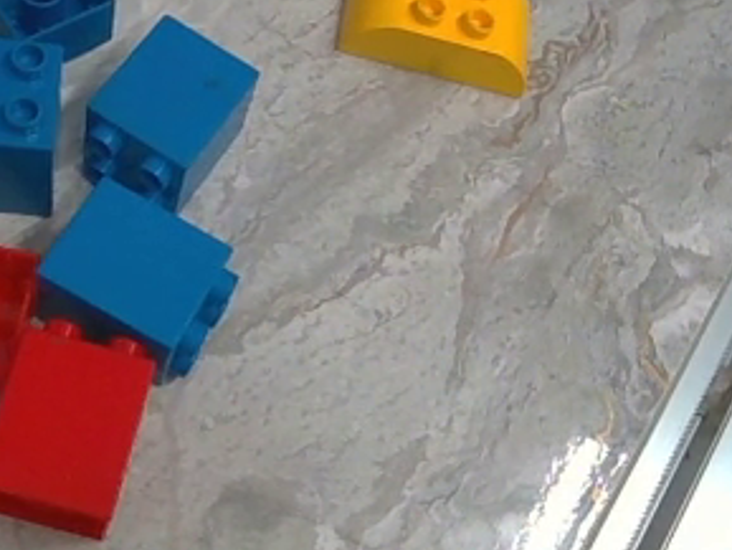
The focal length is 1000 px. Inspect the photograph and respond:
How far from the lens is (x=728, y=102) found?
36.1 cm

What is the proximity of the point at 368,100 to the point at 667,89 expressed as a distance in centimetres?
11.1

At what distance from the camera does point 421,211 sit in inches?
12.09

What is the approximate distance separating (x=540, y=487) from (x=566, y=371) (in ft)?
0.120

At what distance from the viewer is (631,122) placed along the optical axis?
0.345 m

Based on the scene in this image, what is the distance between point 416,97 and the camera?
1.061 ft

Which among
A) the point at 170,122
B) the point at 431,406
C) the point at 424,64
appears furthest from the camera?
the point at 424,64

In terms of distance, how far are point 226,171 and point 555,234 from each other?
0.344 ft

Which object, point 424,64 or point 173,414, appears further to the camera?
point 424,64

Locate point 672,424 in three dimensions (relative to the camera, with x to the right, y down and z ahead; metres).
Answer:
(0.090, 0.044, 0.304)

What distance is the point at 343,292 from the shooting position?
0.946 feet

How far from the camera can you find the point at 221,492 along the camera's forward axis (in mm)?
256

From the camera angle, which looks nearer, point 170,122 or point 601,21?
point 170,122

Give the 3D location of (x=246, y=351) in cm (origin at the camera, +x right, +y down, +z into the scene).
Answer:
(-3.3, 2.1, 27.3)

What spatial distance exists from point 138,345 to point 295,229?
0.073m

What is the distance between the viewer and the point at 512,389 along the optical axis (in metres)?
0.292

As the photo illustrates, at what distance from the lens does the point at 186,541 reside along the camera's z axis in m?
0.249

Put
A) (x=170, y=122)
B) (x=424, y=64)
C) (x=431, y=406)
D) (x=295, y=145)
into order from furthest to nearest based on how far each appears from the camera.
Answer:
(x=424, y=64)
(x=295, y=145)
(x=431, y=406)
(x=170, y=122)

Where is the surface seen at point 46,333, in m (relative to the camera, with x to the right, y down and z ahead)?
(-0.075, 0.014, 0.227)

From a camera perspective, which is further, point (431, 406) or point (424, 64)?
point (424, 64)

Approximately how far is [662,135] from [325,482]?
17.1cm

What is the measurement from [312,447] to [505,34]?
14.6 centimetres

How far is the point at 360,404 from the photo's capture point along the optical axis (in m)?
0.277
